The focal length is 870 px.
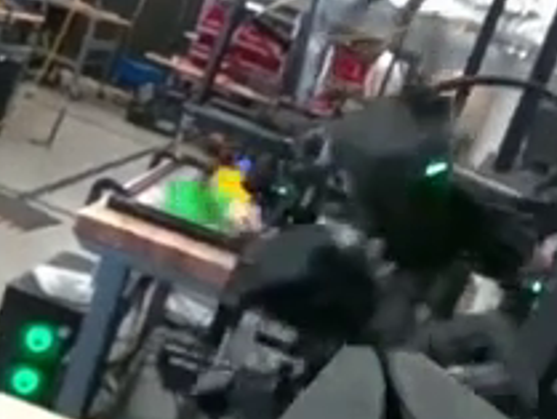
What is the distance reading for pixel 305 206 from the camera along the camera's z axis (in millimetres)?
1701

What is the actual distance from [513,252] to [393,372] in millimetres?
418

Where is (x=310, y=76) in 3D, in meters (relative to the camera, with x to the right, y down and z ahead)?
(0.127, -0.518, 3.399)

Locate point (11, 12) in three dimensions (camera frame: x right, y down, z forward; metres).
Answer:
(-1.752, -1.294, 5.791)

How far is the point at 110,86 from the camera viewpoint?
19.473ft

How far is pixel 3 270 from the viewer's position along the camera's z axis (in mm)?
3732

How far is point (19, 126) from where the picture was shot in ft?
20.77

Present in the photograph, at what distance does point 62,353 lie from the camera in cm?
219.5

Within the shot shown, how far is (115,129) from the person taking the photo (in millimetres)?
6227

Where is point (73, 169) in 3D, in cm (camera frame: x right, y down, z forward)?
(-135.2, -25.9, 577.3)

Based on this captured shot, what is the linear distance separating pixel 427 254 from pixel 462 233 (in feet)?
0.10

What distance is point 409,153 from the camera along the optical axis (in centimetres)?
44.0

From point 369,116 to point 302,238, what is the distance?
0.09m

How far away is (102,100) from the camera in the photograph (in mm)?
6000

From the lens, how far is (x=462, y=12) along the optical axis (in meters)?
5.22
